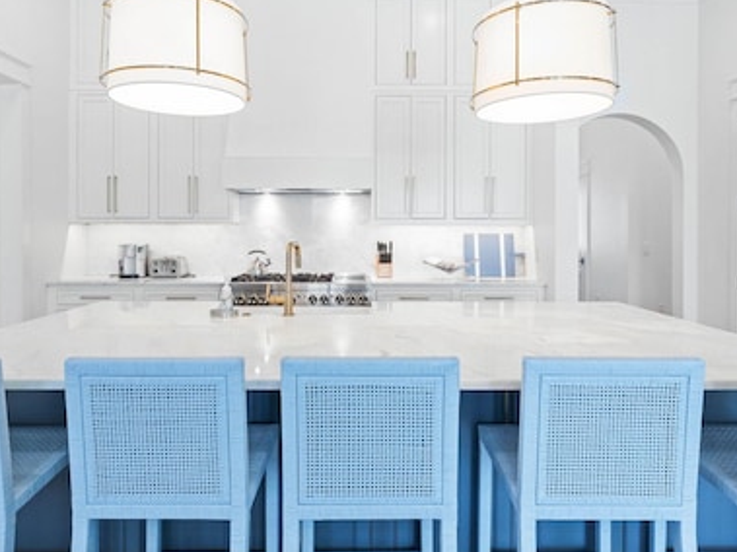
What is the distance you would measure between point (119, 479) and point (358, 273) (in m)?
3.56

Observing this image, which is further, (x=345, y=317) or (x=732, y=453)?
(x=345, y=317)

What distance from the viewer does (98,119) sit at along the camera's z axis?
4843 millimetres

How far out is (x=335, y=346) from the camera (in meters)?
2.04

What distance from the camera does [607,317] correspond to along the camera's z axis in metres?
2.68

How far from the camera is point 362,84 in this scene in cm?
463

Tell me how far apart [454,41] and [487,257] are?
5.40ft

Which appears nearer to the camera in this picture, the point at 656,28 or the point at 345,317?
the point at 345,317

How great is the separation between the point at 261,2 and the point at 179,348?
3412 millimetres

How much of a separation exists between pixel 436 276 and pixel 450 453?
11.7 feet

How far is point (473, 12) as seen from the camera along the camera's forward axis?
4812mm

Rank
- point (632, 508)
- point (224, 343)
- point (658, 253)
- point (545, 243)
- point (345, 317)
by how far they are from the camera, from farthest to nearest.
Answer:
point (658, 253) > point (545, 243) > point (345, 317) > point (224, 343) > point (632, 508)

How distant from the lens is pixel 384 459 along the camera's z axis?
5.17 feet

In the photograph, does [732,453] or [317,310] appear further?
[317,310]

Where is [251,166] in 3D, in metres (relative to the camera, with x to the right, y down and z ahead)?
(-0.82, -0.78, 4.58)

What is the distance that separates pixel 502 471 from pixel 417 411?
36 cm

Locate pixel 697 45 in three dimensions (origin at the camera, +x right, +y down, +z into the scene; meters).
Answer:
(2.55, -1.79, 5.01)

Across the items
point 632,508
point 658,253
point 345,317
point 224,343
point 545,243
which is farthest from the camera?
point 658,253

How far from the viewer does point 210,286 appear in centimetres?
463

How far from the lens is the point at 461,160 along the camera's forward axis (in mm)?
4902

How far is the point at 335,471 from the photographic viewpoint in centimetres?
158

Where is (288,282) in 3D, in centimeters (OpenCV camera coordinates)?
(-33, 3, 273)

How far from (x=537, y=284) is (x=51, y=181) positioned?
3.56m
